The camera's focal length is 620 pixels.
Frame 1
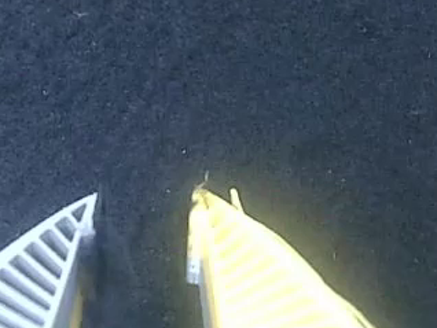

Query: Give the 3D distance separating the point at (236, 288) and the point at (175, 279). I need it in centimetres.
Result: ~7.3 cm
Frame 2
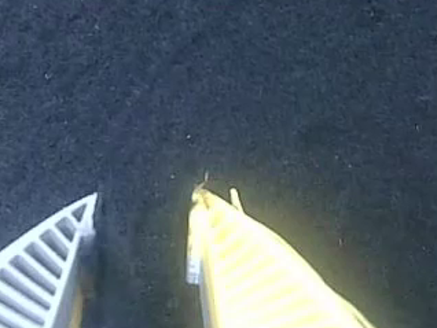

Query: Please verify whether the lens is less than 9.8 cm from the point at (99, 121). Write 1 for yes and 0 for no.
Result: 0
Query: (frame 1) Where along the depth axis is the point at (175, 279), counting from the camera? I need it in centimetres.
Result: Depth: 17.9 cm.
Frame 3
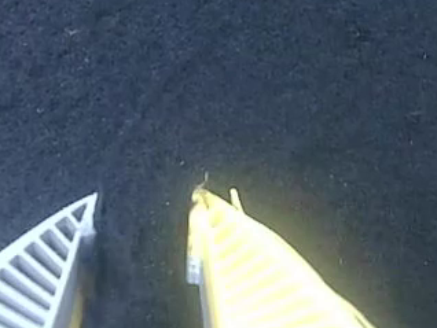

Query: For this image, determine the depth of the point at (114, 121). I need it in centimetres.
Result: The depth is 18.9 cm.
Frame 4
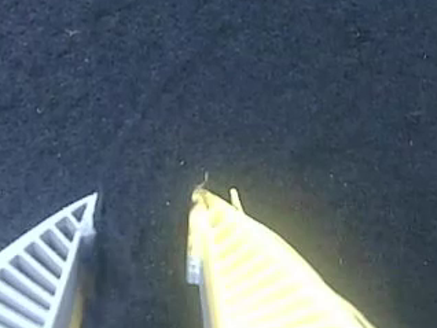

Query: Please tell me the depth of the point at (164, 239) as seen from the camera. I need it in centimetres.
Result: Approximately 17.9 cm.
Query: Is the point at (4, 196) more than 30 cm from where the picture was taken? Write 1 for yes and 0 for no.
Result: 0
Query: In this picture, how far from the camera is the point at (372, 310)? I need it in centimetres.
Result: Approximately 18.4 cm.
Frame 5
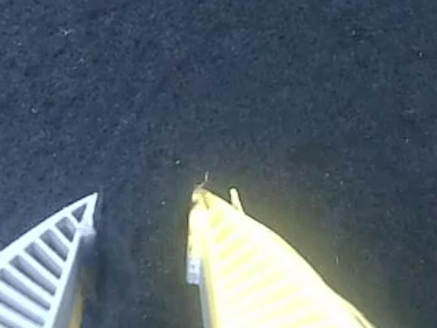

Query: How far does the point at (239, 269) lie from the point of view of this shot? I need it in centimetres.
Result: The depth is 11.0 cm.
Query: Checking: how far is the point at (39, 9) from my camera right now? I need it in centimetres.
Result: Looks like 19.8 cm.
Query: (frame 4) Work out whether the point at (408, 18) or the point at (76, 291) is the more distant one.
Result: The farther one is the point at (408, 18).
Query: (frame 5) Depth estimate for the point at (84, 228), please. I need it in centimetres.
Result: 12.7 cm from the camera.
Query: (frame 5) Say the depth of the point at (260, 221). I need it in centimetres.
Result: Maybe 18.6 cm.
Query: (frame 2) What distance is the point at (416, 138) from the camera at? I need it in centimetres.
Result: 20.7 cm, roughly.
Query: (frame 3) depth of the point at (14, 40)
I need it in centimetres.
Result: Approximately 19.2 cm.
